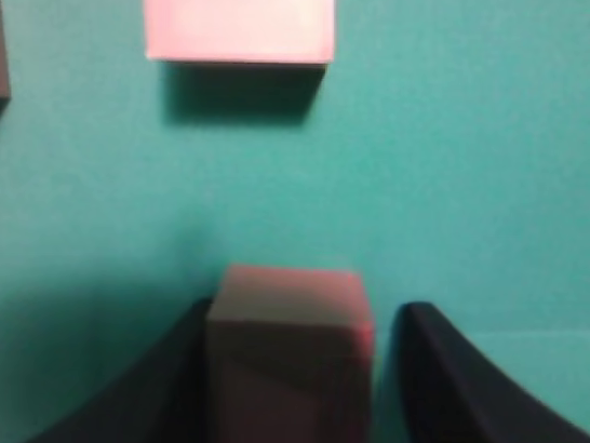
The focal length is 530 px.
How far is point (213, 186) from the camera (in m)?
0.119
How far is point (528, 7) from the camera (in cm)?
11.5
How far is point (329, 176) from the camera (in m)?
0.119
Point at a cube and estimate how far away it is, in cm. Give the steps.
Position in the image: (290, 332)
Opposite edges: (209, 361), (371, 361)
Apparent span = 371 - 209 = 162 px
Real span ≈ 2.9 cm
Distance = focal length × real span / apparent span = 530 × 2.9 / 162 = 9.5 cm
